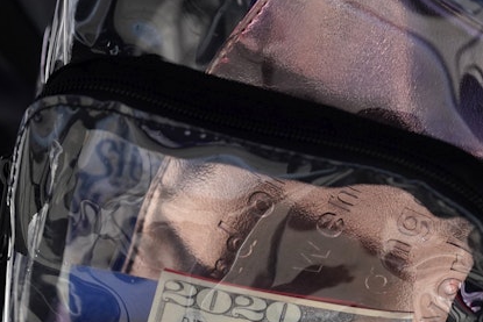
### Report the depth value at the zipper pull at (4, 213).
Roughly 54.0 cm.

